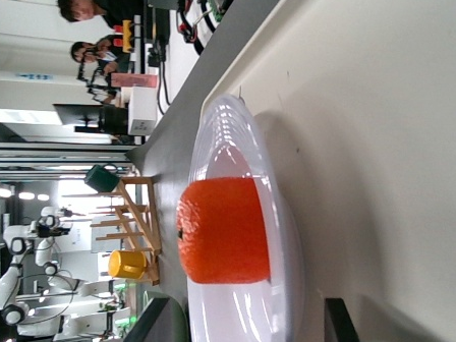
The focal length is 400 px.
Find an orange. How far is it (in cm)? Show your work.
Position in the image: (219, 221)
Edge pixels: (216, 178), (226, 282)
Apparent size = √((226 − 216)² + (282 − 178)²) = 104 px
Actual size ≈ 5.9 cm
Depth = focal length × actual size ÷ apparent size = 400 × 5.9 ÷ 104 = 22.7 cm
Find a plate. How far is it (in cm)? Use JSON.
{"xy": [244, 324], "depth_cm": 28.2}
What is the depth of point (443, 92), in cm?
12.4
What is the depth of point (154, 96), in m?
1.099
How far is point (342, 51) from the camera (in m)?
0.178
